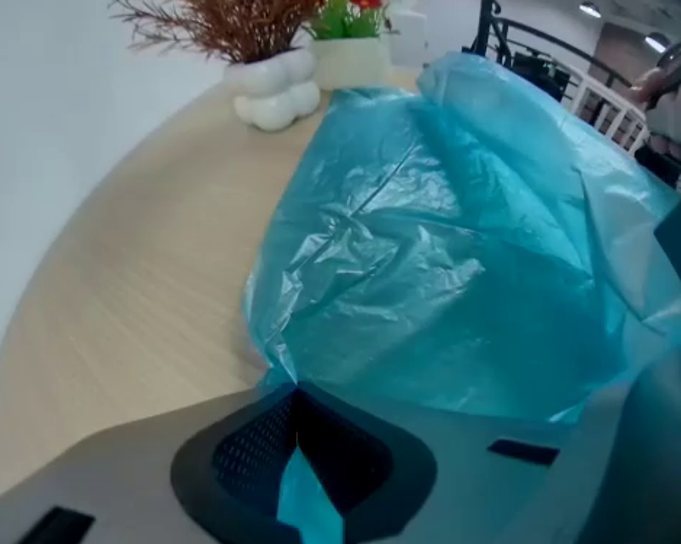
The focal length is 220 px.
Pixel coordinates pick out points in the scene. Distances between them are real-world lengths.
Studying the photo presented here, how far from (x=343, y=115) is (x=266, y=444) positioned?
0.30 meters

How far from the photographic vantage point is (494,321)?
13.6cm

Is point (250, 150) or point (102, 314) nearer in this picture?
point (102, 314)

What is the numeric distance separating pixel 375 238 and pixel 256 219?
0.09 m

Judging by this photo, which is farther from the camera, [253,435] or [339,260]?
[339,260]

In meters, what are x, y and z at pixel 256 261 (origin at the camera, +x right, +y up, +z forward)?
(-0.057, 0.007, 0.142)

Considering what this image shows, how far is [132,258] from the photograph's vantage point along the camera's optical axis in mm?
146

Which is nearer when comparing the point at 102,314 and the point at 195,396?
the point at 195,396

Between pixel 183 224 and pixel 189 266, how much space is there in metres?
0.05

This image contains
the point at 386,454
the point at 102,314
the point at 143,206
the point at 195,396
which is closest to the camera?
the point at 386,454

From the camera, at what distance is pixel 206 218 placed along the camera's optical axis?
6.46 inches

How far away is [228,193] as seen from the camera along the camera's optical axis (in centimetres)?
17.8

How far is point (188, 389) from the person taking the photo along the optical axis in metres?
0.10

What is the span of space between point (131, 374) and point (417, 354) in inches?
7.45

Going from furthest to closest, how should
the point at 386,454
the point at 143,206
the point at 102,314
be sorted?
the point at 143,206
the point at 102,314
the point at 386,454

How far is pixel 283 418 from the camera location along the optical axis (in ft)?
0.28

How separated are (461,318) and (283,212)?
0.468ft

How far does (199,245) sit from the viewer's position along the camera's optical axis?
15.0 cm

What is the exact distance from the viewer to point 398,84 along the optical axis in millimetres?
289

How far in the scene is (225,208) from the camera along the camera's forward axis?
0.17 metres

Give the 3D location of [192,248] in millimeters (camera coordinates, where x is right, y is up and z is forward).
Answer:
(-117, 19, 149)

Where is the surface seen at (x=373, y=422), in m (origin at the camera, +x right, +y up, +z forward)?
(0.014, -0.054, 0.071)

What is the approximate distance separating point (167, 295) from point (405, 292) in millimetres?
167
